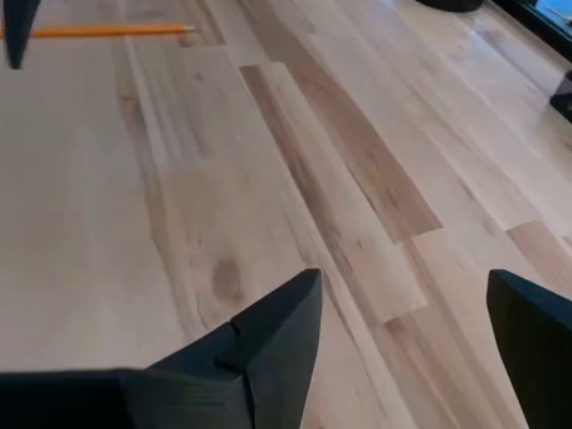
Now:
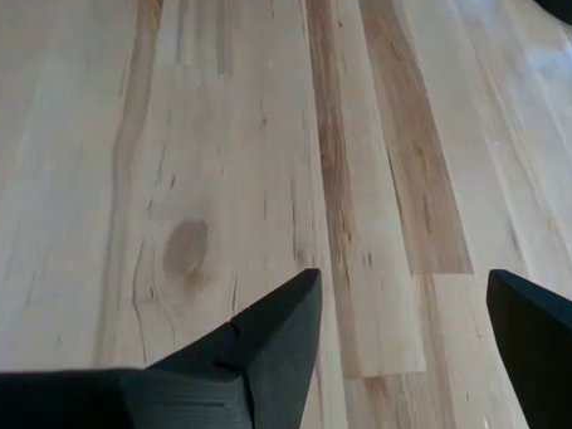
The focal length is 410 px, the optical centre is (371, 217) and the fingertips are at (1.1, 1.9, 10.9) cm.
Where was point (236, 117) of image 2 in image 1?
[227, 181]
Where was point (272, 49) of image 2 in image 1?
[234, 126]
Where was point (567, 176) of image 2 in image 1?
[499, 130]
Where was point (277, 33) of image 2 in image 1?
[233, 114]
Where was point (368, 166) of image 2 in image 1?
[335, 180]
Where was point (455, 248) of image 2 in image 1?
[422, 214]
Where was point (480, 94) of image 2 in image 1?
[408, 98]
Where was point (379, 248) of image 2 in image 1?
[363, 233]
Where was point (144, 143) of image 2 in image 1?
[171, 222]
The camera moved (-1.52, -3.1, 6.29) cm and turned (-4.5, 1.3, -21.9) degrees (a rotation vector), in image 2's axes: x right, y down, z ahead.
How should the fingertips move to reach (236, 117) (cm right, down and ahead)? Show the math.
Match in image 1: (227, 181)
Lens distortion: small
Corrected for the turn = (227, 181) rotated by (4.5, -1.3, 21.9) degrees = (245, 94)
Parallax in y = 94 - 117 = -23 px
Pixels from centre = 94 - 217 = -123 px
Depth = (focal length × move down - pixels from centre × move ahead) / parallax = (410 × (-3.1) - (-123) × 6.29) / (-23) = (-1271 - (-773.67)) / (-23) = -497.33 / (-23) = 21.6 cm
Right of the camera = (x - centre x) × depth / focal length = (236 - 371) × 21.6 / 410 = -7.1 cm
Down from the camera = (y - centre y) × depth / focal length = (117 - 217) × 21.6 / 410 = -5.3 cm
From the fingertips = (right, down, depth) - fingertips = (-7.1, -5.3, 21.6) - (1.1, 1.9, 10.9) = (-8.2, -7.2, 10.7) cm
Between the fingers? no
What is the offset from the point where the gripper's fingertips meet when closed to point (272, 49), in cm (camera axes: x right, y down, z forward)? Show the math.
Match in image 1: (234, 126)
Lens distortion: small
Corrected for the turn = (234, 126) rotated by (4.5, -1.3, 21.9) degrees = (272, 43)
Parallax in y = 43 - 49 = -6 px, too small to triangulate
Estimated depth ≈ 25.2 cm
Right of the camera = (x - centre x) × depth / focal length = (272 - 371) × 25.2 / 410 = -6.1 cm
Down from the camera = (y - centre y) × depth / focal length = (49 - 217) × 25.2 / 410 = -10.3 cm
From the fingertips = (right, down, depth) - fingertips = (-6.1, -10.3, 25.2) - (1.1, 1.9, 10.9) = (-7.2, -12.2, 14.3) cm
Between the fingers? no
